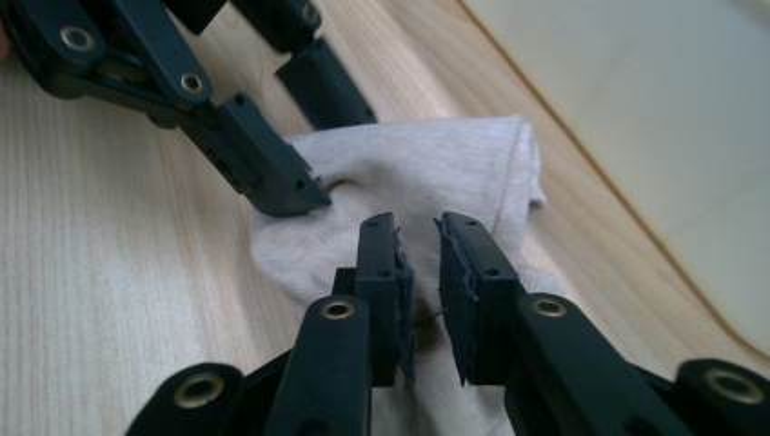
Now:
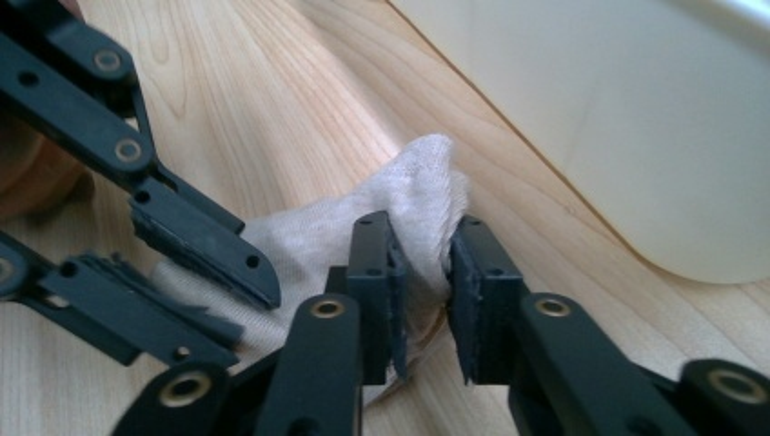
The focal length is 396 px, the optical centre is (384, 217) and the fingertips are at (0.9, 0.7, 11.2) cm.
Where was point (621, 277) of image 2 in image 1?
[713, 347]
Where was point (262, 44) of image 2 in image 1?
[346, 35]
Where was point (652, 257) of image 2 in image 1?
[740, 327]
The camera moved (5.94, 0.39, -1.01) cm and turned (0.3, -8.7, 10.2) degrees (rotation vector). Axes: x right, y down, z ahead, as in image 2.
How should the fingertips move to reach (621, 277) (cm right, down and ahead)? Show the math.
Match in image 1: (713, 347)
Lens distortion: small
Without the rotation = (713, 347) rotated by (-0.3, 8.7, -10.2) degrees = (853, 295)
Parallax in x = 853 − 621 = 232 px
Pixels from centre = 853 − 384 = 469 px
Depth = (focal length × move right − pixels from centre × move ahead) / parallax = (396 × 5.94 − 469 × (-1.01)) / 232 = (2352.24 − (-473.69)) / 232 = 2825.93 / 232 = 12.2 cm
Right of the camera = (x − centre x) × depth / focal length = (621 − 384) × 12.2 / 396 = 7.3 cm
Down from the camera = (y − centre y) × depth / focal length = (277 − 217) × 12.2 / 396 = 1.8 cm
Offset = (right, down, depth) − fingertips = (7.3, 1.8, 12.2) − (0.9, 0.7, 11.2) = (6.4, 1.1, 1.0) cm
Between the fingers? no
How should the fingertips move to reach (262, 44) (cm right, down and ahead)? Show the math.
Match in image 1: (346, 35)
Lens distortion: small
Without the rotation = (346, 35) rotated by (-0.3, 8.7, -10.2) degrees = (375, 43)
Parallax in x = 375 − 262 = 113 px
Pixels from centre = 375 − 384 = -9 px
Depth = (focal length × move right − pixels from centre × move ahead) / parallax = (396 × 5.94 − (-9) × (-1.01)) / 113 = (2352.24 − 9.09) / 113 = 2343.15 / 113 = 20.7 cm
Right of the camera = (x − centre x) × depth / focal length = (262 − 384) × 20.7 / 396 = -6.4 cm
Down from the camera = (y − centre y) × depth / focal length = (44 − 217) × 20.7 / 396 = -9.0 cm
Offset = (right, down, depth) − fingertips = (-6.4, -9.0, 20.7) − (0.9, 0.7, 11.2) = (-7.3, -9.7, 9.5) cm
Between the fingers? no
